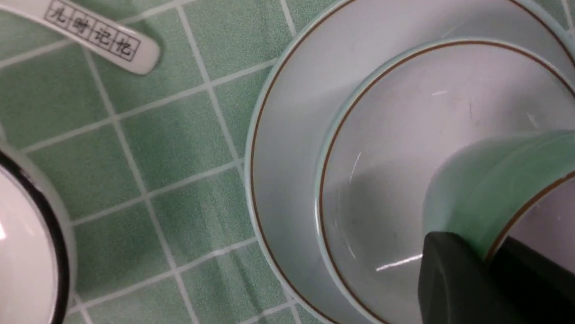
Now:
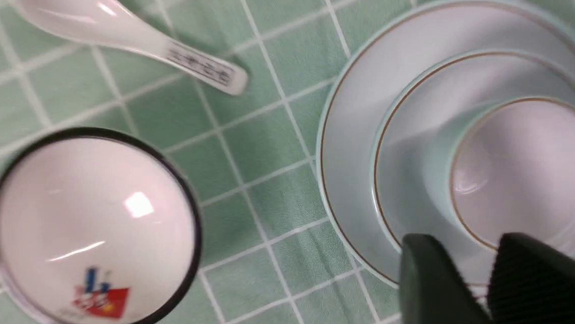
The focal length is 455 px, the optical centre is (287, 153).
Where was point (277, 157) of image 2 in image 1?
[195, 158]
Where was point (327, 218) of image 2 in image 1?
[255, 238]
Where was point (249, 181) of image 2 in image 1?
[155, 188]
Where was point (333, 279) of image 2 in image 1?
[261, 314]
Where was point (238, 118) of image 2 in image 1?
[144, 105]
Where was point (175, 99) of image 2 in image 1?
[55, 73]
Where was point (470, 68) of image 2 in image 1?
[442, 60]
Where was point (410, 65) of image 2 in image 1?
[370, 51]
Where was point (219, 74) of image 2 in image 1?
[118, 44]
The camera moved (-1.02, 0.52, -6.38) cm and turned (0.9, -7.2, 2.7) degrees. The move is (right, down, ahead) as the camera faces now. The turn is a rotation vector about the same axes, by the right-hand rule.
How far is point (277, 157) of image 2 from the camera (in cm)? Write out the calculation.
Same point in image 1: (195, 158)
Lens distortion: small
With the camera's turn undone = (195, 158) rotated by (-0.9, 7.2, -2.7) degrees = (254, 168)
Parallax in x = 254 - 277 = -23 px
Pixels from centre = 254 - 287 = -33 px
Depth = (focal length · move right - pixels from centre · move ahead) / parallax = (455 · (-1.02) - (-33) · (-6.38)) / (-23) = (-464.1 - 210.54) / (-23) = -674.64 / (-23) = 29.3 cm
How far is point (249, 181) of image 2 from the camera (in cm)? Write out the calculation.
Same point in image 1: (155, 188)
Lens distortion: small
With the camera's turn undone = (155, 188) rotated by (-0.9, 7.2, -2.7) degrees = (217, 199)
Parallax in x = 217 - 249 = -32 px
Pixels from centre = 217 - 287 = -70 px
Depth = (focal length · move right - pixels from centre · move ahead) / parallax = (455 · (-1.02) - (-70) · (-6.38)) / (-32) = (-464.1 - 446.6) / (-32) = -910.7 / (-32) = 28.5 cm
